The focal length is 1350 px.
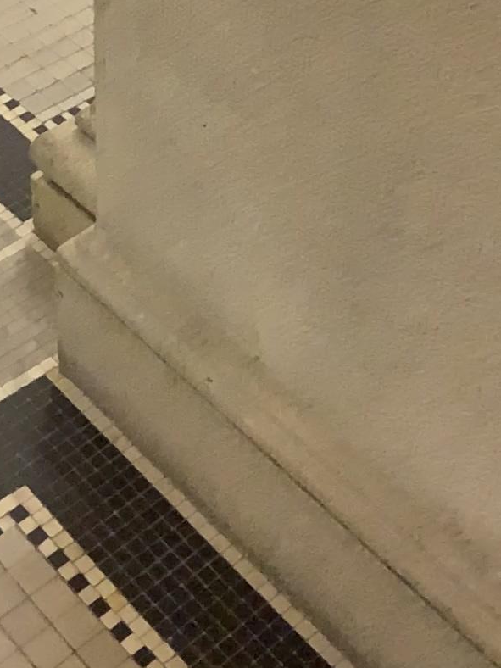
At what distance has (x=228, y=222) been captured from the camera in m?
1.36

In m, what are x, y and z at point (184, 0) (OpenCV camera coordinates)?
(-0.06, -0.31, 1.23)

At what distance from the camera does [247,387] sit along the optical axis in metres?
1.46

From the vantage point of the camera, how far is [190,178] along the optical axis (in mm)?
1370

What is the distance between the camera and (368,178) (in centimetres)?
116

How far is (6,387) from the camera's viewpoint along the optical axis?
1.77 meters

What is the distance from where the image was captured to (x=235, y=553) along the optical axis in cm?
161

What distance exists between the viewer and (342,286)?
4.17ft

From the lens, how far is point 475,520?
51.0 inches

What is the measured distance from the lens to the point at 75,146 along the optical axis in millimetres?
1801
